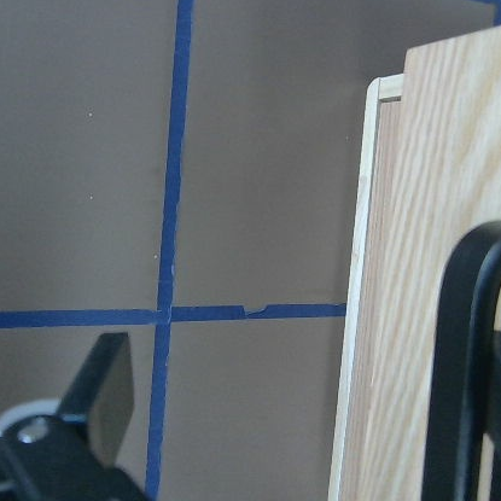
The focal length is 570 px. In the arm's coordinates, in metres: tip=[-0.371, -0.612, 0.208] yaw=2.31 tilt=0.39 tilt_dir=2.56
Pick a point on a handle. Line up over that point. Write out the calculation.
Handle: pixel (467, 355)
Going straight down, the gripper lands at: (160, 239)
Offset right in the picture ~ 0.029 m
Offset up in the picture ~ 0.005 m (measured in the arm's xy plane; from this camera angle, the point appears below the landing spot)
Picture right, in the arm's axes = (cos(yaw), sin(yaw)) = (cos(2.31), sin(2.31)) = (-0.674, 0.739)
Picture up, in the arm's axes = (-sin(yaw), cos(yaw)) = (-0.739, -0.674)
Move = offset right * picture right + offset up * picture up = 0.029 * (-0.674, 0.739) + 0.005 * (-0.739, -0.674) = (-0.023, 0.018) m
New position = tip + move = (-0.371, -0.612) + (-0.023, 0.018) = (-0.394, -0.594) m
Length of the move = sqrt((-0.023)**2 + 0.018**2) = 0.029 m
Lined up to begin with (within 0.02 m)? 0.029 >= 0.02, so no
